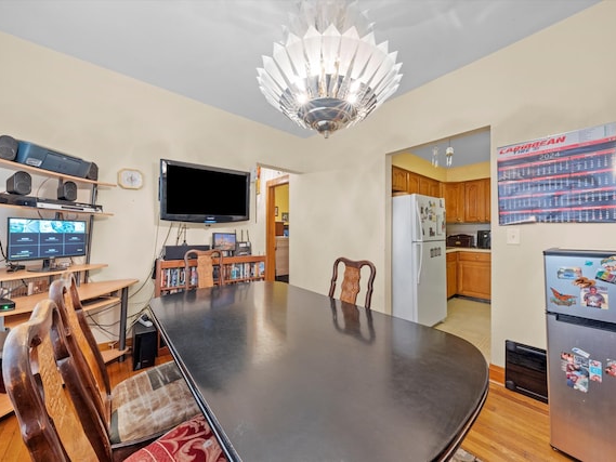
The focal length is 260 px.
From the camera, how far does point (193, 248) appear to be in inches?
115

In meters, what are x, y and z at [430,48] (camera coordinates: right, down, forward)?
(0.99, -1.48, 2.13)

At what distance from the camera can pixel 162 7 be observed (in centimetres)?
176

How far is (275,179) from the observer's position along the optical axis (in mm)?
4697

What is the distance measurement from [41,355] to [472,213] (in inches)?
222

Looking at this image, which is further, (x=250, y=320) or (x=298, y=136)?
(x=298, y=136)

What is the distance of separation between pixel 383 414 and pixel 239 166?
3.23 meters

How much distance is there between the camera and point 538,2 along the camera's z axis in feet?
5.67

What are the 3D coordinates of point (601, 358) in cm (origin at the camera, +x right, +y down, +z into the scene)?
(149, 65, 134)

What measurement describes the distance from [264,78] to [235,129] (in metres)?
2.11

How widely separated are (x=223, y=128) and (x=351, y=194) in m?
1.81

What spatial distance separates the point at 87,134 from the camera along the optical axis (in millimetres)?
2423

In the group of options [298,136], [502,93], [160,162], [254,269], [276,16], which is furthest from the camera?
[298,136]

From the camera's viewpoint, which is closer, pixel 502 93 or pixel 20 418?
pixel 20 418

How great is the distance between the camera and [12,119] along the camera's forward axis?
2097 millimetres

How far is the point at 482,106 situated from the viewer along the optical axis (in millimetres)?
2281

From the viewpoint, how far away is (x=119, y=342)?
8.10ft

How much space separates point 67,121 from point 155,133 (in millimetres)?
695

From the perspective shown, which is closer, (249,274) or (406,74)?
(406,74)

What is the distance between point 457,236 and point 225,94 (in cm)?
467

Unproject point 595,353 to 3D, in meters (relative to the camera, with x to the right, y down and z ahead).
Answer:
(1.48, 0.63, 1.36)

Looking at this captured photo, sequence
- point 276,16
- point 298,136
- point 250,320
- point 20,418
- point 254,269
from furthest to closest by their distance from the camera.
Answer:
point 298,136, point 254,269, point 276,16, point 250,320, point 20,418

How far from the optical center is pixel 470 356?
3.34 ft
